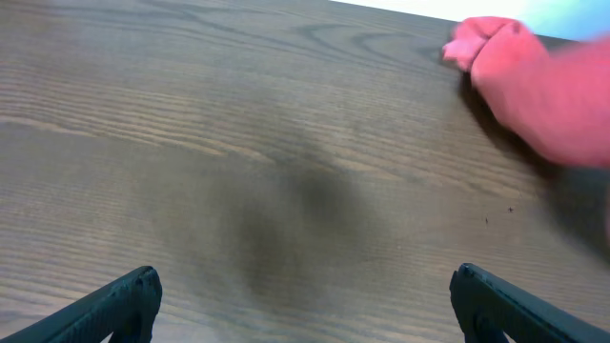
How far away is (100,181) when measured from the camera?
34.2 cm

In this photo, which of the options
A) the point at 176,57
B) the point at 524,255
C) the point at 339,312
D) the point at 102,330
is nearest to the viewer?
the point at 102,330

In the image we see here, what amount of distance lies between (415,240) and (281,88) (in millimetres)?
266

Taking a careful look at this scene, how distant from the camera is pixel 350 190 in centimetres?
36.5

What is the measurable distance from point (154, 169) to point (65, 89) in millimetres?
183

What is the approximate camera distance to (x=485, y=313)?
0.080 metres

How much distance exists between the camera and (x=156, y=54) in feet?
1.469

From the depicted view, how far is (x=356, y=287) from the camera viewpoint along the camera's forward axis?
1.020 feet

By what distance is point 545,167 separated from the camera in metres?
0.410

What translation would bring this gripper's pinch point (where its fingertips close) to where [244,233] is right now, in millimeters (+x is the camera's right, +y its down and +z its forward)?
(-66, 32, 233)

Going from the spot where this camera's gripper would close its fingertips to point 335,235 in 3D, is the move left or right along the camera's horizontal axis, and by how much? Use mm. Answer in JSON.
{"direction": "right", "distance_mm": 31}

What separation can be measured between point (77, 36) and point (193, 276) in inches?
16.03

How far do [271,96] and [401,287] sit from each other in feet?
0.945

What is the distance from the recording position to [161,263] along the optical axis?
30.5 centimetres

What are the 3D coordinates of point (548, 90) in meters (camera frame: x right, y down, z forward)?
(0.271, -0.092, 0.345)

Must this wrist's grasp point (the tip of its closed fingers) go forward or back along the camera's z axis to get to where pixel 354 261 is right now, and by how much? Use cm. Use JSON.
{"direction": "forward", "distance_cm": 22.9}

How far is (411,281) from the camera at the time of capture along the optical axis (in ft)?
1.045

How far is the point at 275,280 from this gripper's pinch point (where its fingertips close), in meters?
0.226

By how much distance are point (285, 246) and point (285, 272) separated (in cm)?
2.7

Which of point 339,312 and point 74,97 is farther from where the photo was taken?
point 74,97

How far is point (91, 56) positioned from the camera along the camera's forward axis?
43.4cm

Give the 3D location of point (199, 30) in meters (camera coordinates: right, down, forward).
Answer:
(-0.169, -0.221, 0.481)

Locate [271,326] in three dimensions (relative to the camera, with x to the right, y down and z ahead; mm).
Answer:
(-34, 143, 286)

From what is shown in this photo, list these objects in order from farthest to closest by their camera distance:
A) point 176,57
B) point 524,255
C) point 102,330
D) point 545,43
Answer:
point 545,43 → point 176,57 → point 524,255 → point 102,330

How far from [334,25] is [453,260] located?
405mm

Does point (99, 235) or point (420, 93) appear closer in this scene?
point (99, 235)

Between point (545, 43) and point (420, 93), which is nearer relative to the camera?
point (420, 93)
